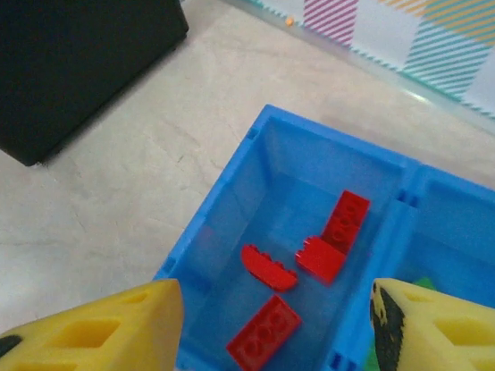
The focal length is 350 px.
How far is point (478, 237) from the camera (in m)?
0.327
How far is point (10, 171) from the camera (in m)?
0.466
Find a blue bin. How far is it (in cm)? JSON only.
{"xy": [487, 248], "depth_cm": 33.5}
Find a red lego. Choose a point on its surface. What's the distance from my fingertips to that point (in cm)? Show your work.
Where the fingertips would meet: at (275, 297), depth: about 9.3 cm
Red lego: at (267, 331), depth: about 30.9 cm
Forward = object depth - fingertip depth = 30.9 - 9.3 = 21.6 cm
Right of the fingertips: about -0.4 cm
Down from the fingertips: about 11.2 cm
Total distance = sqrt(forward^2 + right^2 + down^2) = sqrt(21.6^2 + (-0.4)^2 + 11.2^2) = 24.3 cm
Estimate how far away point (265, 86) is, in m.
0.496
